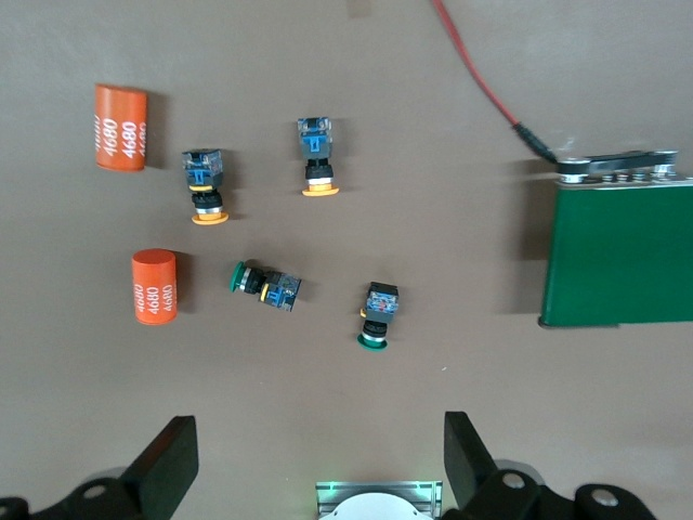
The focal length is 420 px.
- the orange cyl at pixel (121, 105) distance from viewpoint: 16.0 inches
